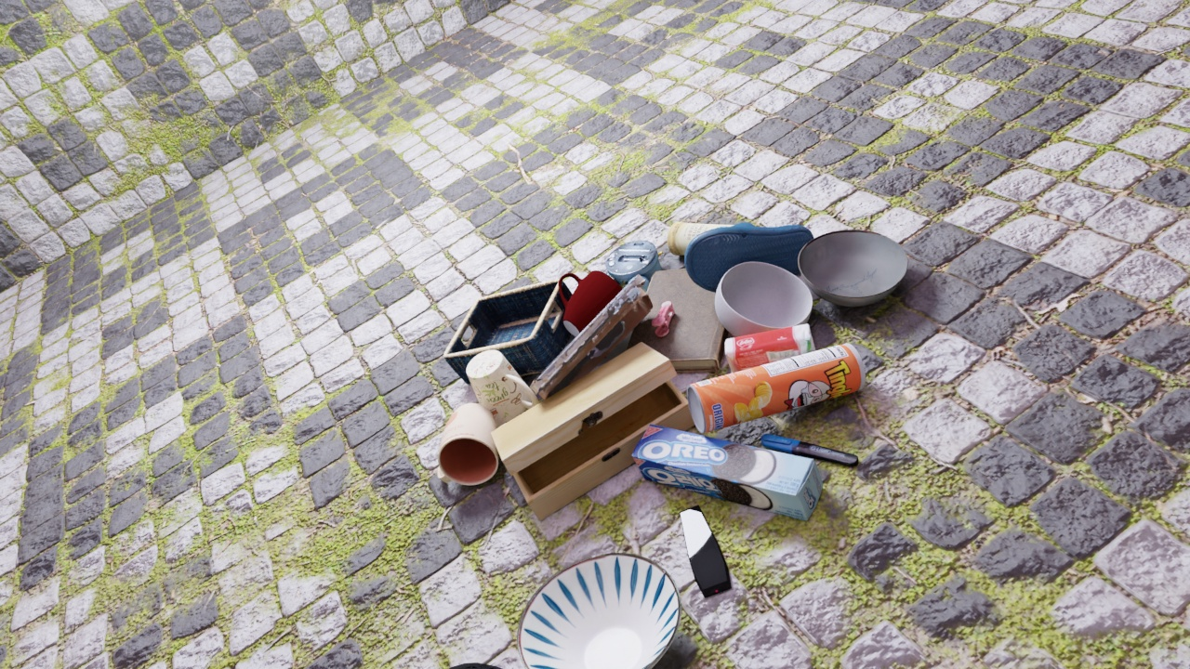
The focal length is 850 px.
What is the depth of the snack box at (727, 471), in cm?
102.7
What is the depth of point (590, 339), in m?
1.18
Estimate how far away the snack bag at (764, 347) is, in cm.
112.3
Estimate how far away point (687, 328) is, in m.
1.25
